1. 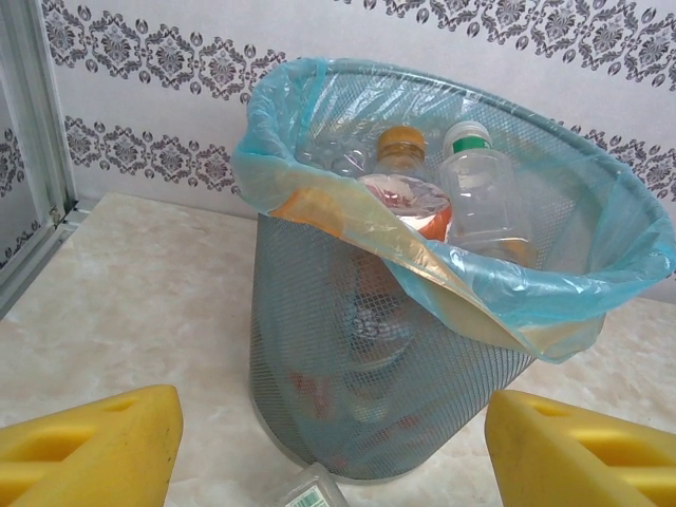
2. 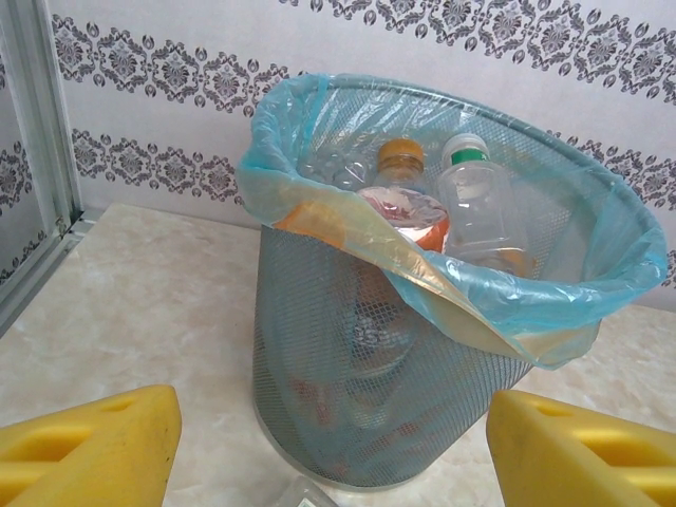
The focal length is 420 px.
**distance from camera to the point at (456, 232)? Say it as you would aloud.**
two hundred eighty millimetres

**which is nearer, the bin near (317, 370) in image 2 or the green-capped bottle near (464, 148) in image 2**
the bin

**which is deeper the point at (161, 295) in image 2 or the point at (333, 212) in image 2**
the point at (161, 295) in image 2

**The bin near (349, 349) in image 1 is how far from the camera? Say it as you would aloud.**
two hundred thirty-five millimetres

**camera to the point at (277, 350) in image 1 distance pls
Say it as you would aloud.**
two hundred eighty-seven millimetres

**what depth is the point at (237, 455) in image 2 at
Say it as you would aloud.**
three hundred seventy-one millimetres

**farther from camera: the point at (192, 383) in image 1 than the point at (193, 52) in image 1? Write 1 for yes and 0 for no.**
0

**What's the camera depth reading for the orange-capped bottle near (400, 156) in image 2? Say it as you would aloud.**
three hundred forty-nine millimetres

